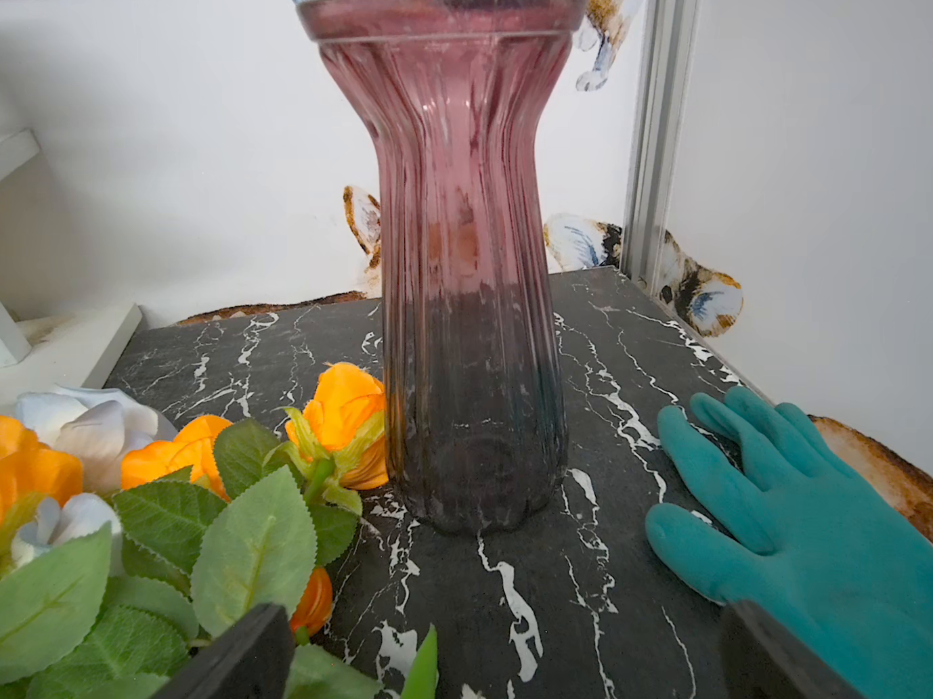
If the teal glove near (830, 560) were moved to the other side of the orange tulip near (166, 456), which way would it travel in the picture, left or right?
left
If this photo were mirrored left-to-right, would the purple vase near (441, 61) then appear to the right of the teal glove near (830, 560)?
yes
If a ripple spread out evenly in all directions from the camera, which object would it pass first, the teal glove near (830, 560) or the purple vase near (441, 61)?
the purple vase
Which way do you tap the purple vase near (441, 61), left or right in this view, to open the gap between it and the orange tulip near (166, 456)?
right
